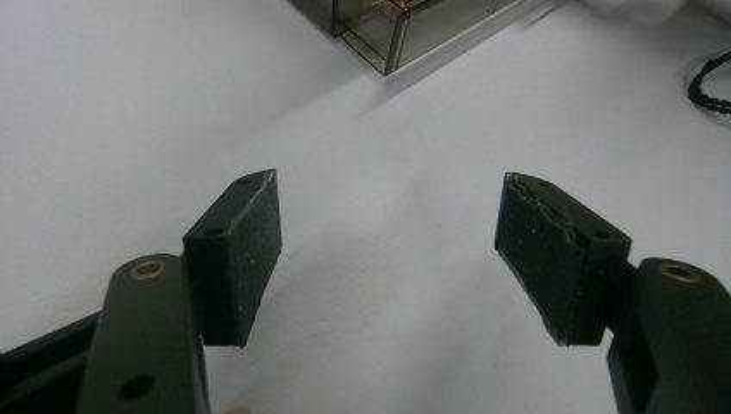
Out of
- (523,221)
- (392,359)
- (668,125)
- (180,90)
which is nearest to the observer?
(523,221)

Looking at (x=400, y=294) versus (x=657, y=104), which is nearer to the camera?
(x=400, y=294)

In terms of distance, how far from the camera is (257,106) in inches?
6.09

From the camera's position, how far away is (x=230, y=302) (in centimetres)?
7.4

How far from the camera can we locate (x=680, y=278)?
0.065 m

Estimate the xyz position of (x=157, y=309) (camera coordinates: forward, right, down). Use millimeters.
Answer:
(61, -34, 17)

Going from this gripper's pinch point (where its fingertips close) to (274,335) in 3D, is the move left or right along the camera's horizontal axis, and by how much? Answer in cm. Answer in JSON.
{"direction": "left", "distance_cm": 3.3}

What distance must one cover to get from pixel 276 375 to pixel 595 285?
0.288 ft

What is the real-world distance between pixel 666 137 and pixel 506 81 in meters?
0.081

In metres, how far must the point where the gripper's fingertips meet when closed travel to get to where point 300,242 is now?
0.039

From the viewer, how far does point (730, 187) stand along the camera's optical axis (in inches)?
6.62

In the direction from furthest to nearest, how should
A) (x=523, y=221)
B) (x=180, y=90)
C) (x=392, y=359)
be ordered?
(x=180, y=90) → (x=392, y=359) → (x=523, y=221)

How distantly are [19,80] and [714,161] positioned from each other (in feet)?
0.991

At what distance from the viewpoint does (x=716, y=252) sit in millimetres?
151

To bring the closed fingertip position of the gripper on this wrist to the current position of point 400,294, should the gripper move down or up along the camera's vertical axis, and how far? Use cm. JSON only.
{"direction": "down", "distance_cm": 3.4}

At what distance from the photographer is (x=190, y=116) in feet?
0.486

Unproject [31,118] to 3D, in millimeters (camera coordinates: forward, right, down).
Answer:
(139, -125, -33)

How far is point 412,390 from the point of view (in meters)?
0.113

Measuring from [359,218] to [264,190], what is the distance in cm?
5.1

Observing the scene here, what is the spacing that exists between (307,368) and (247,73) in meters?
0.122

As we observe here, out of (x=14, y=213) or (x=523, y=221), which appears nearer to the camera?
(x=523, y=221)

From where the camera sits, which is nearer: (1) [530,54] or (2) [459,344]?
(2) [459,344]

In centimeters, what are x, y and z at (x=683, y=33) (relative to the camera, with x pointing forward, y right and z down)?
(21.9, 18.7, -10.2)

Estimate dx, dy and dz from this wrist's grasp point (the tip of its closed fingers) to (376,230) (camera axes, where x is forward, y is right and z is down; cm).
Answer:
(2.8, -0.1, 1.3)

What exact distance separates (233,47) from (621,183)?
0.181m

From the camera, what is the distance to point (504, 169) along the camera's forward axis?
156 millimetres

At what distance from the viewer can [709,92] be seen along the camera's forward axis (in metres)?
0.196
